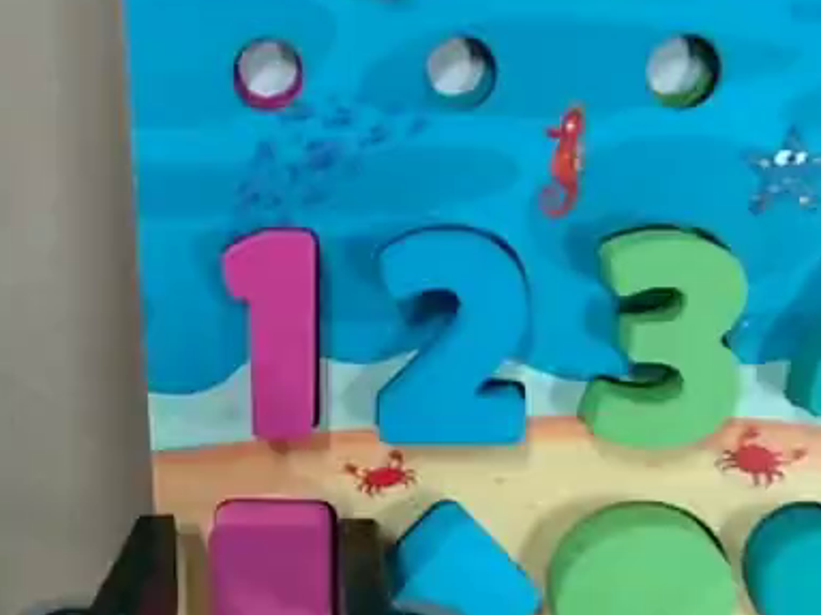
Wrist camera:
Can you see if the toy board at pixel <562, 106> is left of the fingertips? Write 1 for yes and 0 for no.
0
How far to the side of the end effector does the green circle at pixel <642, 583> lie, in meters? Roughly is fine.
0.07 to the right
